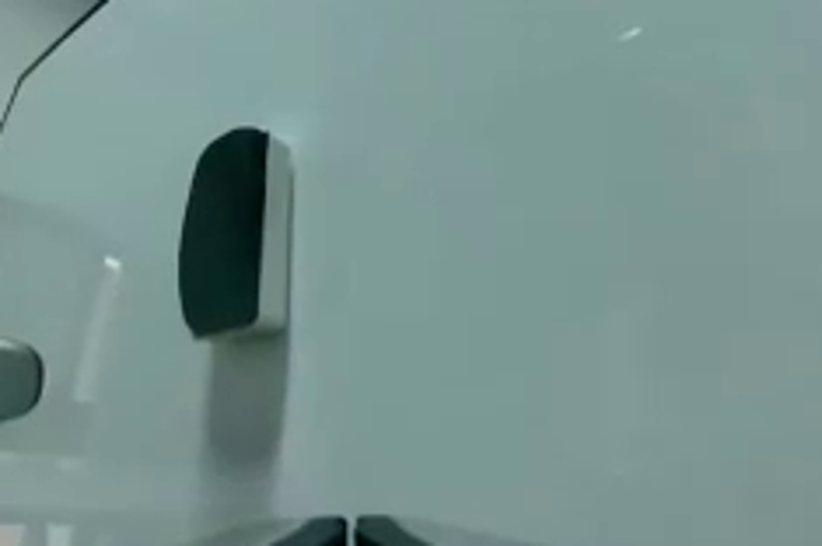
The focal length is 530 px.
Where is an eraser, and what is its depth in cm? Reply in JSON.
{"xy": [232, 232], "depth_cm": 25.9}
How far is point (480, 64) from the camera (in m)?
0.236
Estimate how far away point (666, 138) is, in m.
0.173
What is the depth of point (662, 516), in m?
0.139
